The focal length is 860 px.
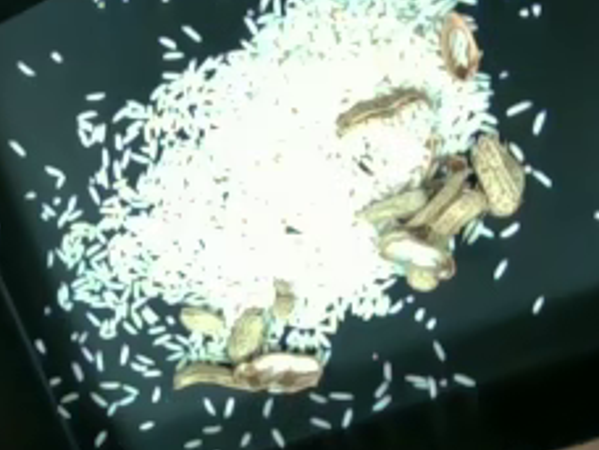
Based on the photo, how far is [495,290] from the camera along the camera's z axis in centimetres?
27.3

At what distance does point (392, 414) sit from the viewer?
281 mm

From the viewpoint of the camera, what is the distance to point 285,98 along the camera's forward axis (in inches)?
10.35

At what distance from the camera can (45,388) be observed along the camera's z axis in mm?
288

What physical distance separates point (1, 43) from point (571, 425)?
0.21m

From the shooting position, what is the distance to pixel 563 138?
0.868ft

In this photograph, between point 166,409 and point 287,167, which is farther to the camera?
point 166,409

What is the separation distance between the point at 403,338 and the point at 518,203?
0.176 ft

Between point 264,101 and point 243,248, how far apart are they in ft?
0.15

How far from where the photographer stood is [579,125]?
10.39 inches

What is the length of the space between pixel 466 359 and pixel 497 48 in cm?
9.4

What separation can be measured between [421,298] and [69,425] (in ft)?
0.42

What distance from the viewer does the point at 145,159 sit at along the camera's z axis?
27.2cm

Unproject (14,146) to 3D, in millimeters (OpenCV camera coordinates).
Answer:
(-95, -27, 275)

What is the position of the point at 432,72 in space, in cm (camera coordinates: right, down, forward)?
(3.7, -4.4, 25.9)

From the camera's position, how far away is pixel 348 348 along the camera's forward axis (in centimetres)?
27.9

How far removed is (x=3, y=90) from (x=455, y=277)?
157 millimetres

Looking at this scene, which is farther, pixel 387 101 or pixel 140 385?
pixel 140 385

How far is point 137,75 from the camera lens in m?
0.27

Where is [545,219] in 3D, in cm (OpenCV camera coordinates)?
(7.1, -0.1, 26.9)
